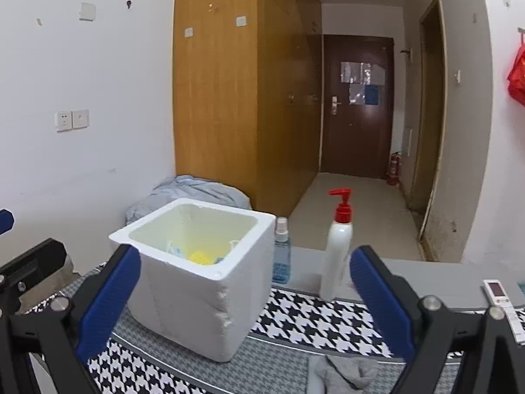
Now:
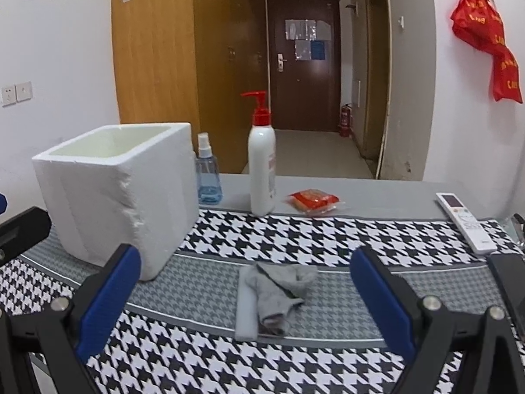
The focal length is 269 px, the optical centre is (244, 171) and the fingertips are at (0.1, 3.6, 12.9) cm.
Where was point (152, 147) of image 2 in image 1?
[246, 254]
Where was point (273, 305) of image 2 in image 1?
out of view
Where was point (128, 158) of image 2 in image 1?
[229, 272]
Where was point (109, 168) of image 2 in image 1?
[210, 281]
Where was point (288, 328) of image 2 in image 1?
out of view
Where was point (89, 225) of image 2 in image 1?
[171, 313]
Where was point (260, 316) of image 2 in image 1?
out of view
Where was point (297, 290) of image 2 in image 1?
[361, 384]
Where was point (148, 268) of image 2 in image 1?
[226, 354]
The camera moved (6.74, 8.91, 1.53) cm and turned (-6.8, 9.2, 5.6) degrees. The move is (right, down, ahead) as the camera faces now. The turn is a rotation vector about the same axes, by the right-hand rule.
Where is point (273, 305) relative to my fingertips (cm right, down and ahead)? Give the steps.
Match in image 1: out of view, so can't triangulate
Depth ~ 23.3 cm
Right of the camera ~ 2.8 cm
Down from the camera ~ 12.7 cm
Offset = (right, down, depth) - fingertips = (2.8, 12.7, 23.3) - (0.1, 3.6, 12.9) = (2.7, 9.1, 10.4) cm
Would closing now pinch that exact spot? no
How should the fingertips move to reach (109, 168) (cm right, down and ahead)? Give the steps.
Match in image 1: (210, 281)
Lens distortion: too large to triangulate
Depth ~ 24.3 cm
Right of the camera ~ -13.4 cm
Down from the camera ~ -0.3 cm
Offset = (right, down, depth) - fingertips = (-13.4, -0.3, 24.3) - (0.1, 3.6, 12.9) = (-13.5, -3.9, 11.4) cm
Would closing now pinch that exact spot? no
